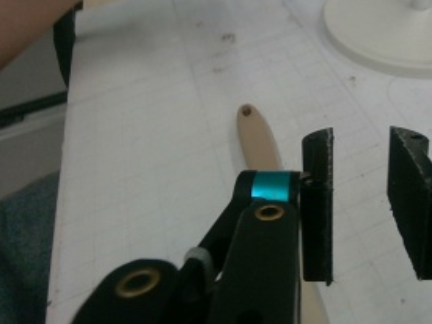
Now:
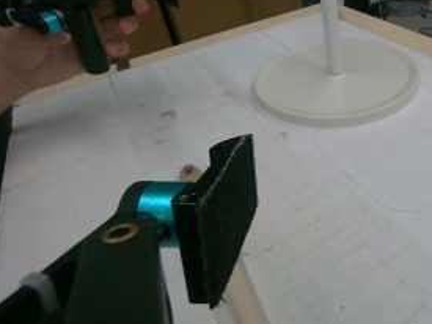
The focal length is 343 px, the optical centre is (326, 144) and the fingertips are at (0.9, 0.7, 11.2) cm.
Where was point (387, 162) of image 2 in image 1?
out of view
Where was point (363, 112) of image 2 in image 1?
out of view
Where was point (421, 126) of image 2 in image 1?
out of view
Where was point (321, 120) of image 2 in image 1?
[398, 67]
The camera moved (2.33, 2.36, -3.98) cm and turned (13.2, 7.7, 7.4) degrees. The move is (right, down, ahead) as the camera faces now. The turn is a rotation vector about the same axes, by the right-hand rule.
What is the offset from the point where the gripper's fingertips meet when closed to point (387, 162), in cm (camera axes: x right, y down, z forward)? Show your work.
Same point in image 1: out of view, so can't triangulate
Estimated depth ≈ 31.4 cm
Right of the camera = (x - centre x) · depth / focal length = (387 - 326) · 31.4 / 343 = 5.6 cm
Down from the camera = (y - centre y) · depth / focal length = (162 - 144) · 31.4 / 343 = 1.6 cm
From the fingertips = (right, down, depth) - fingertips = (5.6, 1.6, 31.4) - (0.9, 0.7, 11.2) = (4.7, 0.9, 20.2) cm
If I closed now, would that point be between the fingertips? no
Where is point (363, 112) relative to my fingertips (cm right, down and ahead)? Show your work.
Same point in image 1: out of view, so can't triangulate
Estimated depth ≈ 36.2 cm
Right of the camera = (x - centre x) · depth / focal length = (363 - 326) · 36.2 / 343 = 3.9 cm
Down from the camera = (y - centre y) · depth / focal length = (112 - 144) · 36.2 / 343 = -3.4 cm
From the fingertips = (right, down, depth) - fingertips = (3.9, -3.4, 36.2) - (0.9, 0.7, 11.2) = (3.0, -4.1, 25.0) cm
If I closed now, would that point be between the fingertips? no
